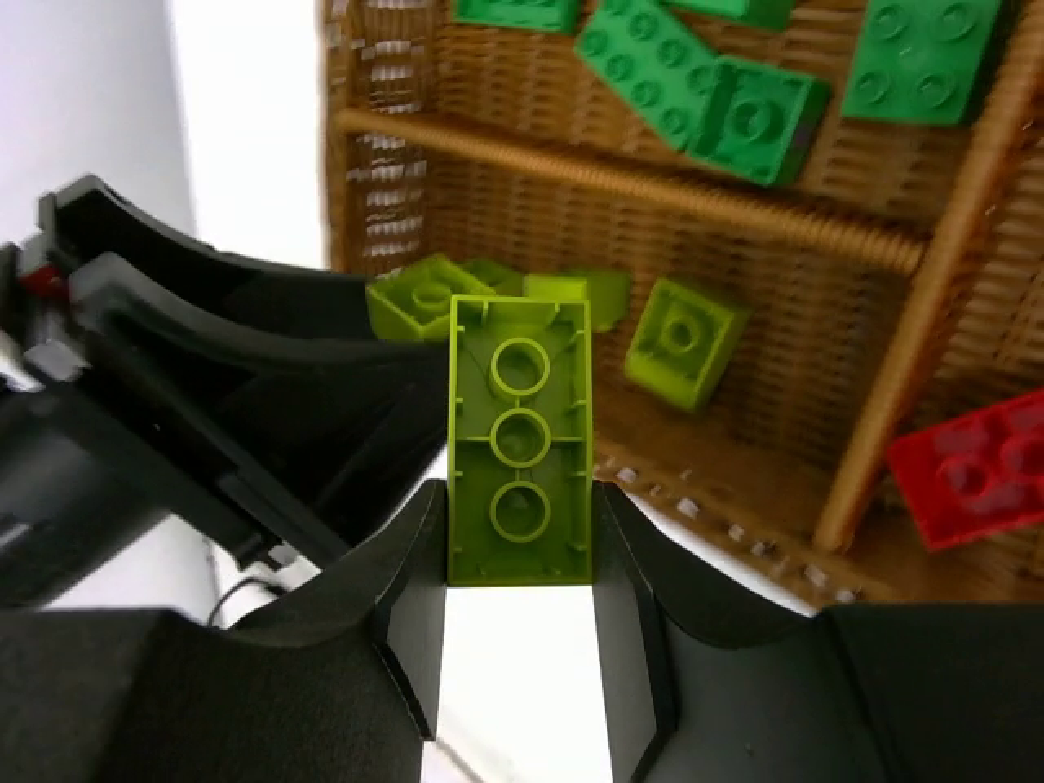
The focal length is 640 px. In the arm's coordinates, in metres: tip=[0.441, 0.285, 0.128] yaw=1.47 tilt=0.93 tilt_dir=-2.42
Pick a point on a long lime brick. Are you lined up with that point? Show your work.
Long lime brick: pixel (519, 441)
Spot straight below the gripper: (521, 492)
Offset right in the picture ≈ 0.002 m
Offset up in the picture ≈ 0.013 m
Picture right, in the arm's axes = (cos(yaw), sin(yaw)) = (cos(1.47), sin(1.47)) = (0.101, 0.995)
Picture up, in the arm's axes = (-sin(yaw), cos(yaw)) = (-0.995, 0.101)
Move = offset right × picture right + offset up × picture up = 0.002 × (0.101, 0.995) + 0.013 × (-0.995, 0.101) = (-0.013, 0.003) m
Goal = tip + move = (0.441, 0.285) + (-0.013, 0.003) = (0.428, 0.288) m
Distance to move = √((-0.013)² + 0.003²) = 0.013 m
Lined up (within 0.02 m)? 0.013 < 0.02, so yes
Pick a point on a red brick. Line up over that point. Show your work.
Red brick: pixel (979, 473)
Spot straight below the gripper: (521, 492)
Offset right in the picture ≈ 0.073 m
Offset up in the picture ≈ -0.007 m, after correcting for the viewing angle (in raw pixels, the point is above the landing spot)
Picture right, in the arm's axes = (cos(yaw), sin(yaw)) = (cos(1.47), sin(1.47)) = (0.101, 0.995)
Picture up, in the arm's axes = (-sin(yaw), cos(yaw)) = (-0.995, 0.101)
Move = offset right × picture right + offset up × picture up = 0.073 × (0.101, 0.995) + (-0.007) × (-0.995, 0.101) = (0.014, 0.072) m
Goal = tip + move = (0.441, 0.285) + (0.014, 0.072) = (0.455, 0.357) m
Distance to move = √(0.014² + 0.072²) = 0.073 m
Lined up to begin with (within 0.02 m)? 0.073 ≥ 0.02, so no
